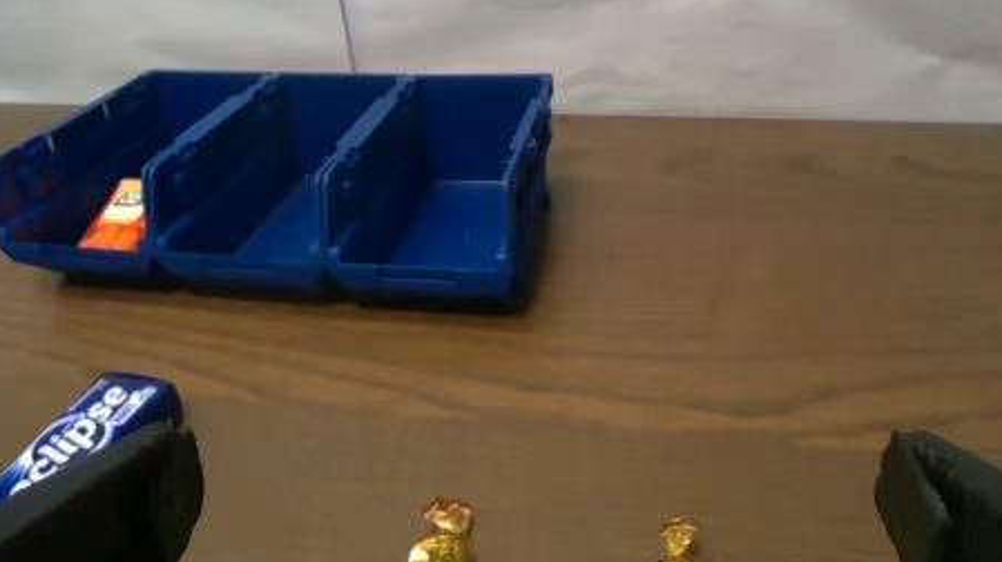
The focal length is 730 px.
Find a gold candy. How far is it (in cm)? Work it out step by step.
Pixel: (440, 558)
Edges: (411, 549), (469, 549)
Apparent size = 469 − 411 = 58 px
Actual size ≈ 2.1 cm
Distance = focal length × actual size / apparent size = 730 × 2.1 / 58 = 26.4 cm
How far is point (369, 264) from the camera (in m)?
0.41
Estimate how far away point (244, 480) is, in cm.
30.6
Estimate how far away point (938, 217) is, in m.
0.45
